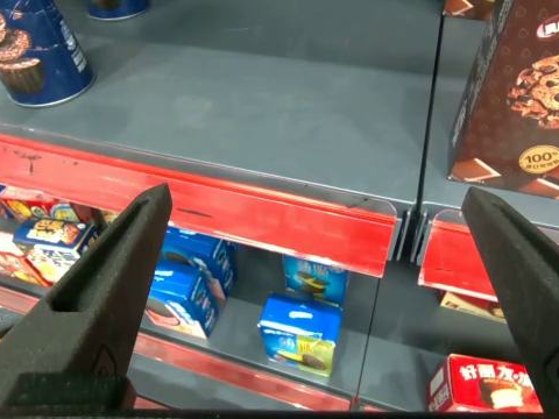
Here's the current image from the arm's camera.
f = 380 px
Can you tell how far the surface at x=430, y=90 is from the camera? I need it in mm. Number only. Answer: 284
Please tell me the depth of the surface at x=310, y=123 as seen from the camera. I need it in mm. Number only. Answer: 268
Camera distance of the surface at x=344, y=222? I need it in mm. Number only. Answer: 225
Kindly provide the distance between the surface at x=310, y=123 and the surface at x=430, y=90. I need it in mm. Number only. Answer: 99
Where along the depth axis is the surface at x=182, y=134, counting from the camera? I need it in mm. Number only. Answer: 272
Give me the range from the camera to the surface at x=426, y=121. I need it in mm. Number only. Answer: 261
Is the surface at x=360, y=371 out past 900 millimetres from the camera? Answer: No
